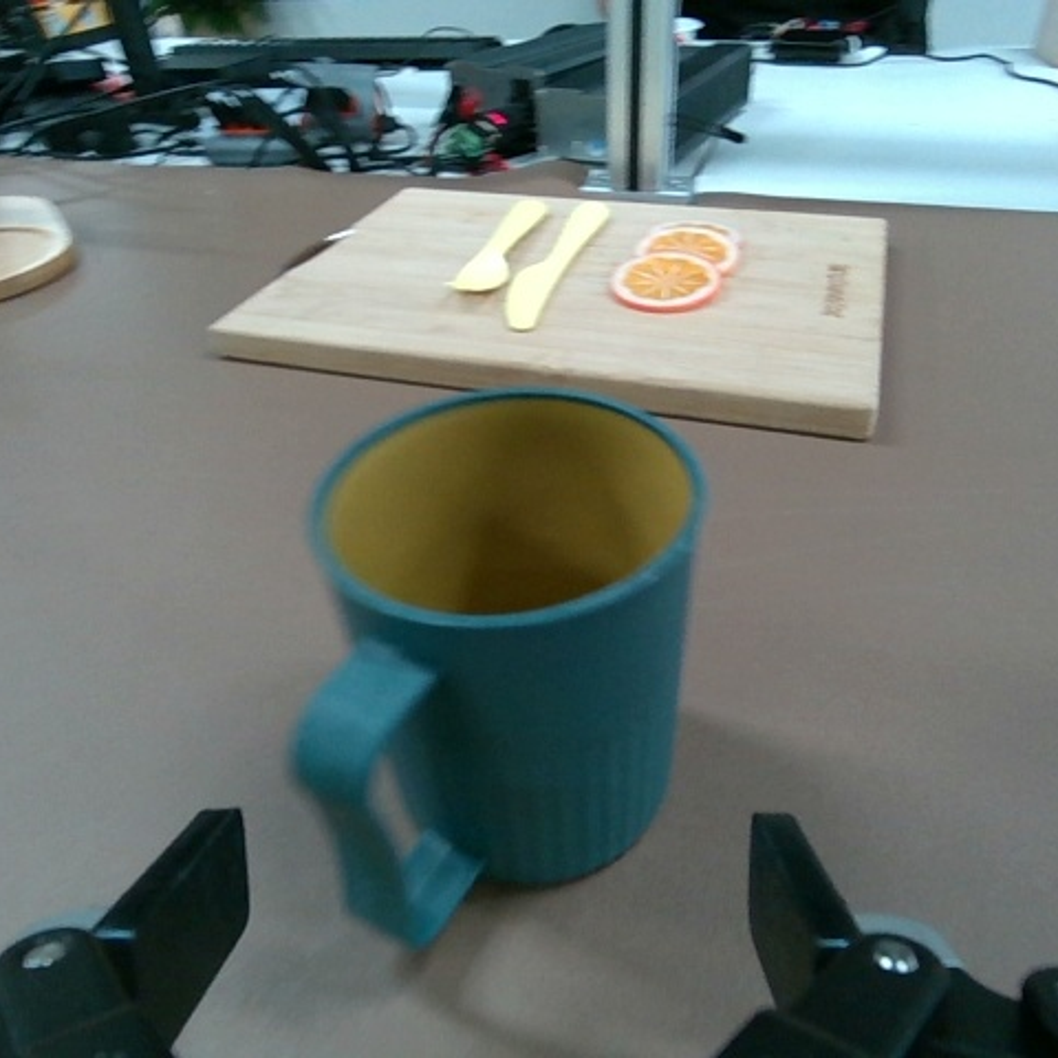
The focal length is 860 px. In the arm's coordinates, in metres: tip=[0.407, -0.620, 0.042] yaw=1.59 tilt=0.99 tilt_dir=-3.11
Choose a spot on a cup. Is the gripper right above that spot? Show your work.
Cup: pixel (510, 640)
Spot straight below the gripper: (514, 979)
Error right in the picture ≈ 0.004 m
Error up in the picture ≈ 0.018 m
Picture right, in the arm's axes = (cos(yaw), sin(yaw)) = (cos(1.59), sin(1.59)) = (-0.019, 1.000)
Picture up, in the arm's axes = (-sin(yaw), cos(yaw)) = (-1.000, -0.019)
Move = error right × picture right + error up × picture up = 0.004 × (-0.019, 1.000) + 0.018 × (-1.000, -0.019) = (-0.018, 0.004) m
New position = tip + move = (0.407, -0.620) + (-0.018, 0.004) = (0.389, -0.616) m
Distance to move = √((-0.018)² + 0.004²) = 0.018 m
Lined up (within 0.02 m)? 0.018 < 0.02, so yes
